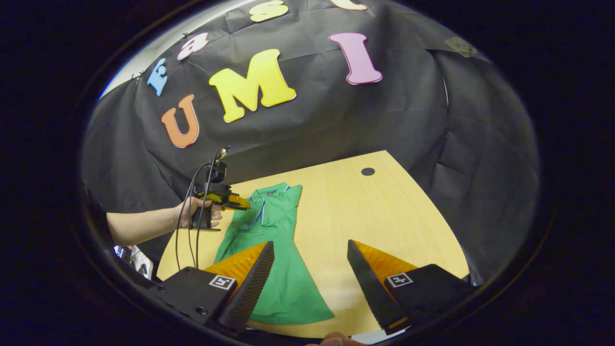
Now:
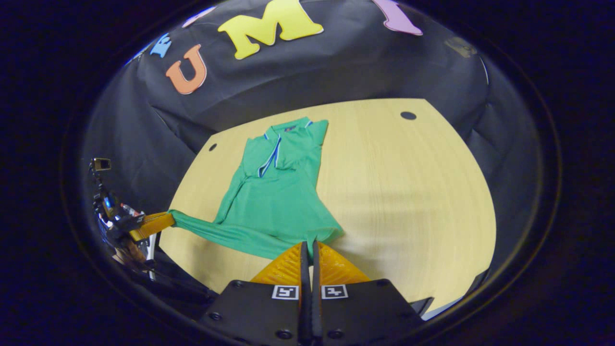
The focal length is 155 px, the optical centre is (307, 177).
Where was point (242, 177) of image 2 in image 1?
[235, 231]
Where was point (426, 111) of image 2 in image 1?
[384, 164]
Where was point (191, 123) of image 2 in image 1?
[183, 177]
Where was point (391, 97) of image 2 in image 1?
[355, 155]
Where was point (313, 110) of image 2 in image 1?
[290, 175]
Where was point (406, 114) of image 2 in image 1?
[366, 171]
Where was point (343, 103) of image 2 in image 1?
[314, 166]
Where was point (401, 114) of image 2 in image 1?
[362, 171]
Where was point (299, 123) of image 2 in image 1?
[279, 188]
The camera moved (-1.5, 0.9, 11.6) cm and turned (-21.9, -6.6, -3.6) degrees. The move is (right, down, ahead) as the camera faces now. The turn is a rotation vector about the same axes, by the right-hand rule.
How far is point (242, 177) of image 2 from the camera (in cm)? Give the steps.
Same point in image 1: (235, 231)
Lens distortion: too large to triangulate
Estimated depth ≈ 41.3 cm
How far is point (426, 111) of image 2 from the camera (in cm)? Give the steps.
Same point in image 1: (384, 164)
Lens distortion: too large to triangulate
Estimated depth ≈ 36.4 cm
